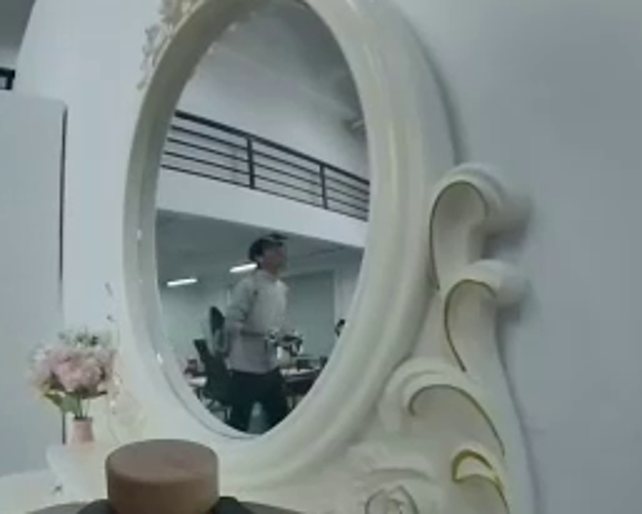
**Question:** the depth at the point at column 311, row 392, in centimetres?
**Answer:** about 31.9 centimetres

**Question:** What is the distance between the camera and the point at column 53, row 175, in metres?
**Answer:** about 1.011 metres

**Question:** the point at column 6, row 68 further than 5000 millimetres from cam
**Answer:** no

